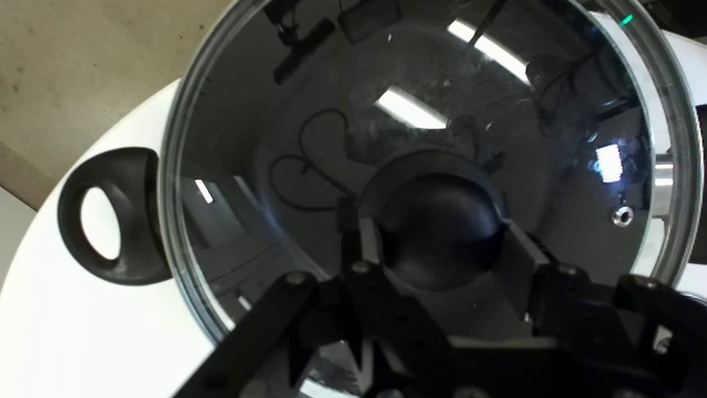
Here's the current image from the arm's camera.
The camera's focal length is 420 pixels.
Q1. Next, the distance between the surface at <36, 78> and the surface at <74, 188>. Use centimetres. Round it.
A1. 109 centimetres.

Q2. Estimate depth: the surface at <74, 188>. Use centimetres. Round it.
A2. 24 centimetres.

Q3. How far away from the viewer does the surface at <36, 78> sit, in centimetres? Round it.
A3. 108 centimetres.

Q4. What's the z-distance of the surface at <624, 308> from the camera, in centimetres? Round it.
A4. 12 centimetres.

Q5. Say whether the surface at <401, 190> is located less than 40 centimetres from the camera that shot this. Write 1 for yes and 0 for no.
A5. 1

